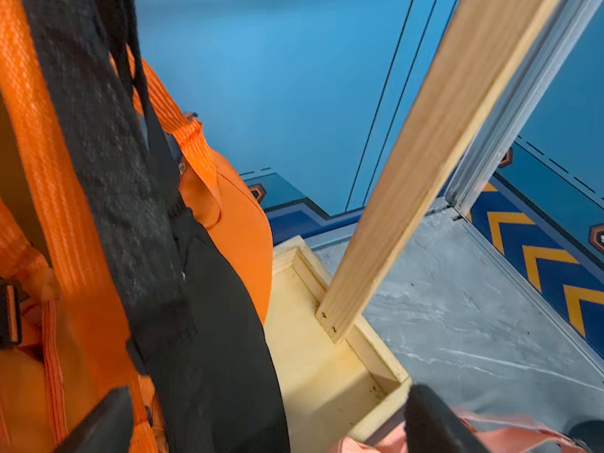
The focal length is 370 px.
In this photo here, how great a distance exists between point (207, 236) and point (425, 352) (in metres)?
0.355

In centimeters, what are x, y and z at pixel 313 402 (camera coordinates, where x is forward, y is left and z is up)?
(47.1, -1.1, -19.6)

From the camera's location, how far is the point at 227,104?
405 millimetres

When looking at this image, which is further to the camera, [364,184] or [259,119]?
[364,184]

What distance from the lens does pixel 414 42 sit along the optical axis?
47.8 centimetres

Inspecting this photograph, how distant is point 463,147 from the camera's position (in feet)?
0.904

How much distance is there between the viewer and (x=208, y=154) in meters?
0.355

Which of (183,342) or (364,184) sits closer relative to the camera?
(183,342)

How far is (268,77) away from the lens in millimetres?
406

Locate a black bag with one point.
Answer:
(211, 358)

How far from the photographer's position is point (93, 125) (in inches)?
4.02

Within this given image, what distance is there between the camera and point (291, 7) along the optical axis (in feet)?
1.189

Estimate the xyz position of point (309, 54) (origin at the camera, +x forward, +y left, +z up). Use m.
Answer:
(0.412, -0.007, 0.183)

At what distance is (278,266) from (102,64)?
1.538 ft

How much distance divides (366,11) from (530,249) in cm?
52.0

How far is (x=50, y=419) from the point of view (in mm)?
274

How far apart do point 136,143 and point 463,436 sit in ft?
0.357
